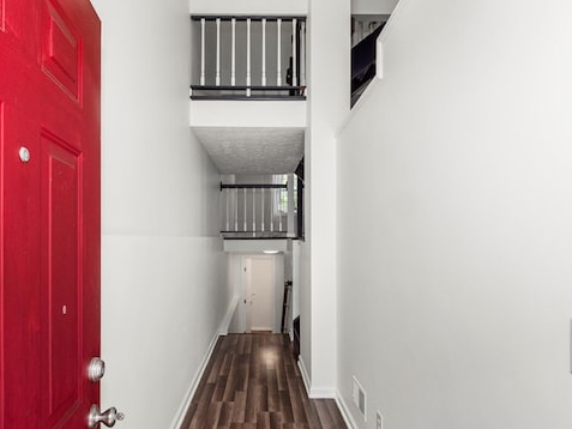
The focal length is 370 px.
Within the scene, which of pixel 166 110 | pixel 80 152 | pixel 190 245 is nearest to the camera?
pixel 80 152

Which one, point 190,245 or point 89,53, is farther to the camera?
point 190,245

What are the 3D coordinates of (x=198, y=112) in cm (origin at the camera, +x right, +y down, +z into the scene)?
(-80, -92, 334)

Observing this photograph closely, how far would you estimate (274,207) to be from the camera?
6270 millimetres

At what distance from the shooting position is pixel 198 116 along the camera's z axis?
334cm

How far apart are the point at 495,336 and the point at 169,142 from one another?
218cm

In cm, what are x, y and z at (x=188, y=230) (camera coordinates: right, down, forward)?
(-85, 15, 313)

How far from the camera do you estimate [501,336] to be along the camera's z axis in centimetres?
105

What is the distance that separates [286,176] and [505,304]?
18.1 feet

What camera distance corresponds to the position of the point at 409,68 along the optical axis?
170 cm

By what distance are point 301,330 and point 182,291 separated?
1563 millimetres

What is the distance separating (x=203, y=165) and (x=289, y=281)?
235cm

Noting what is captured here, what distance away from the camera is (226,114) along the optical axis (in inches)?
133

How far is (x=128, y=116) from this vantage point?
1.68m

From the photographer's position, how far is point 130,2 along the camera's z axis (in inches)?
67.6

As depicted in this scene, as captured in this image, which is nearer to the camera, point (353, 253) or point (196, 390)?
point (353, 253)

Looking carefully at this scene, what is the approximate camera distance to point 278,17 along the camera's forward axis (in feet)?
11.8

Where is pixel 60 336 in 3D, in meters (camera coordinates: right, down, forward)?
(-0.53, 0.28, 0.81)

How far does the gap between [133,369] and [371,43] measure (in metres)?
3.17

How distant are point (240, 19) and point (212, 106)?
36.8 inches

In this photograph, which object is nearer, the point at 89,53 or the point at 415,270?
the point at 89,53

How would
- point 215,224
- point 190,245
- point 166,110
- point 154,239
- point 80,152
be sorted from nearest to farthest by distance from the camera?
point 80,152 → point 154,239 → point 166,110 → point 190,245 → point 215,224

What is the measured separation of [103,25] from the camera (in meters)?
1.42
